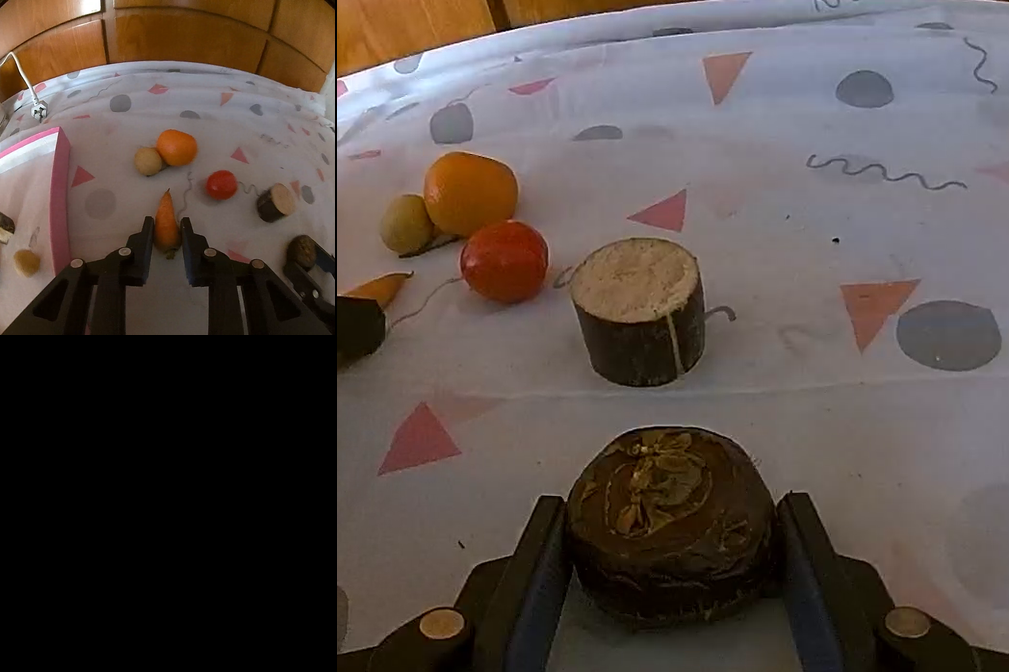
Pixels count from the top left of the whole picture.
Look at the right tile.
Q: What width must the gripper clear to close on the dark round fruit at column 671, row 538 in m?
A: 0.038
